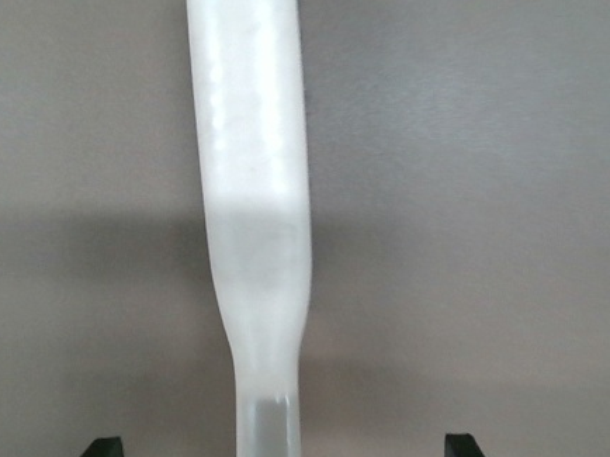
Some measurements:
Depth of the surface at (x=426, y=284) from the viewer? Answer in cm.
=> 24.3 cm
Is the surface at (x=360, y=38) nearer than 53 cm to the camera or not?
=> yes
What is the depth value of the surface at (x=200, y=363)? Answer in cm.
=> 25.1 cm
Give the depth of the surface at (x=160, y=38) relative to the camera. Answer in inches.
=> 9.4 in
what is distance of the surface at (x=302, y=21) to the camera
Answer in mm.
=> 235 mm
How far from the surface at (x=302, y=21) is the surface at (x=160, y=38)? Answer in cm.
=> 6.2 cm
